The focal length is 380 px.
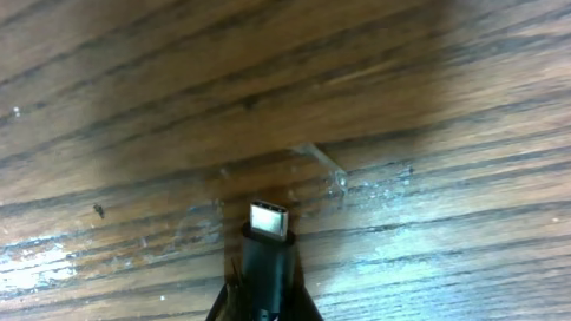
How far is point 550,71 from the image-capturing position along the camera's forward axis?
0.225ft

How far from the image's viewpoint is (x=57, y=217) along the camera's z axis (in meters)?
0.090

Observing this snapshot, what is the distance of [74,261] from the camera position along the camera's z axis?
9.6 cm

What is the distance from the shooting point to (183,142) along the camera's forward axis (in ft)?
0.258

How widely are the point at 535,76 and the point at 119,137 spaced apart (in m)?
0.081

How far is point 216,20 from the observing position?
6.7 cm

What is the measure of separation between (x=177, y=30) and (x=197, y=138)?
21 millimetres

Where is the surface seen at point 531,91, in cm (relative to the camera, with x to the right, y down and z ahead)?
(4.5, -1.3, 7.1)

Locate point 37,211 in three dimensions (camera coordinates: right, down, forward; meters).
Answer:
(-0.059, 0.012, 0.090)

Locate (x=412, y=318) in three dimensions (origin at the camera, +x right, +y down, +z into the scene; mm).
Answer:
(33, 41, 100)

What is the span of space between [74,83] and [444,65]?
70 mm

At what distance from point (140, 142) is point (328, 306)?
0.203ft

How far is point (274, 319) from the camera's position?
0.090m

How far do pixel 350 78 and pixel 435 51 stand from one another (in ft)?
0.050

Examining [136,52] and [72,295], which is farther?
[72,295]

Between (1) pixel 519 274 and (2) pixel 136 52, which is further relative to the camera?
(1) pixel 519 274

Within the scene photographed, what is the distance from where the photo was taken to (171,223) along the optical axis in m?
0.089

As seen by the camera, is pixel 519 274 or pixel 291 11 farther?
pixel 519 274

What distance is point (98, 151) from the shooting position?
8.1cm

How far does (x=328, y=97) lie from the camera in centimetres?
7.3

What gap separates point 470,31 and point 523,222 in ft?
0.147
